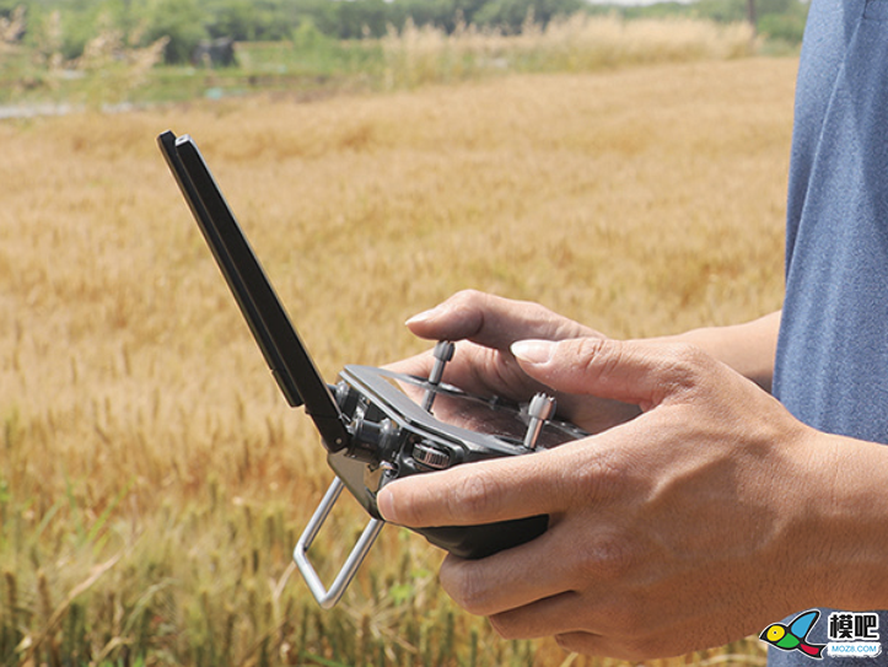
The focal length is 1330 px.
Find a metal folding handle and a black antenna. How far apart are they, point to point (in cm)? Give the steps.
Metal folding handle: pixel (349, 563), depth ≈ 53.4 cm
Black antenna: pixel (253, 291), depth ≈ 49.1 cm
Gap in the image plane ≈ 11.2 cm
Depth gap = 53.4 - 49.1 = 4.3 cm
Distance = sqrt(gap in the image plane^2 + depth gap^2) = sqrt(11.2^2 + 4.3^2) = 12.0 cm
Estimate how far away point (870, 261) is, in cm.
55.6
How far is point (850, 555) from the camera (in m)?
0.497
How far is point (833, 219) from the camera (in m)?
0.589
